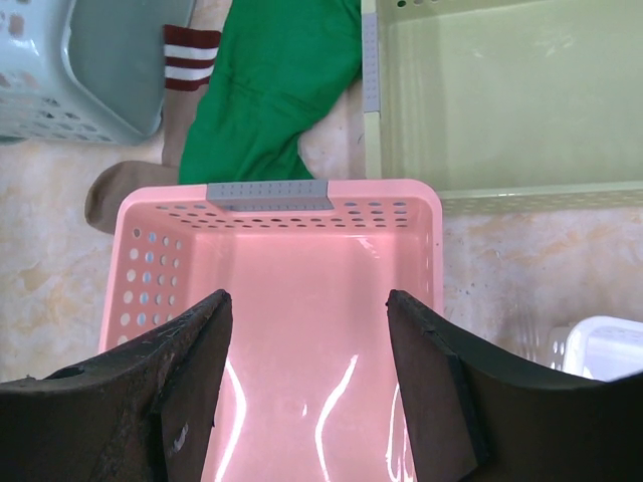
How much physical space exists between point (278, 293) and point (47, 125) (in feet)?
0.86

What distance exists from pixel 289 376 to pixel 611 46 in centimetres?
37.4

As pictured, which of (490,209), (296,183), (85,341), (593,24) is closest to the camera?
(296,183)

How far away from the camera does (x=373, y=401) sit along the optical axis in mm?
289

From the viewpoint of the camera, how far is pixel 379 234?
30.3cm

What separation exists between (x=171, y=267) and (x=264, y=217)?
0.302 feet

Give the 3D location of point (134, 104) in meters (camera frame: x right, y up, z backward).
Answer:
(-0.167, 0.125, -0.349)

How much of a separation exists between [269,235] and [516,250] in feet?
0.66

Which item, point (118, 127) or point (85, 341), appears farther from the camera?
point (85, 341)

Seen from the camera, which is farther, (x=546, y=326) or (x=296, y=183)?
(x=546, y=326)

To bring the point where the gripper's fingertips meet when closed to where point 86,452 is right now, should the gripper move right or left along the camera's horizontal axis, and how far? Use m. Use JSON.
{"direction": "left", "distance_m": 0.031}

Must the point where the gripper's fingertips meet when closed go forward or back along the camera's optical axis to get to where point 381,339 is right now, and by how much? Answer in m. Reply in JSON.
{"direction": "forward", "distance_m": 0.146}

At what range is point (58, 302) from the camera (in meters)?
0.40

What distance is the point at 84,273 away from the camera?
402 mm

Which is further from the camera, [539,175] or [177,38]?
[177,38]

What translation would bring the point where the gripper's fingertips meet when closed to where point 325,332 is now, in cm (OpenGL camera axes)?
(0.7, -4.8, -15.5)

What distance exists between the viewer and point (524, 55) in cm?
33.6

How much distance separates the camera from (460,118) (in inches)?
13.35

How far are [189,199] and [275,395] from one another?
6.39 inches

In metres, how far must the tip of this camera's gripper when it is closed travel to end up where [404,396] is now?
0.05

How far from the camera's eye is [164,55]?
0.40 metres

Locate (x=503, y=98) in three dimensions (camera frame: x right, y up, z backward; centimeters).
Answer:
(15.6, 12.4, -33.3)

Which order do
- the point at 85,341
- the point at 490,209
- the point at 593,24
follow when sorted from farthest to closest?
the point at 85,341 → the point at 593,24 → the point at 490,209

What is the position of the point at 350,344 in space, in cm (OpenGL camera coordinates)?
(2.2, -7.6, -29.9)

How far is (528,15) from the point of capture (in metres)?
0.34

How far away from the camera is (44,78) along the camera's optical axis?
27.8cm

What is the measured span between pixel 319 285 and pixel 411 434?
0.20 meters
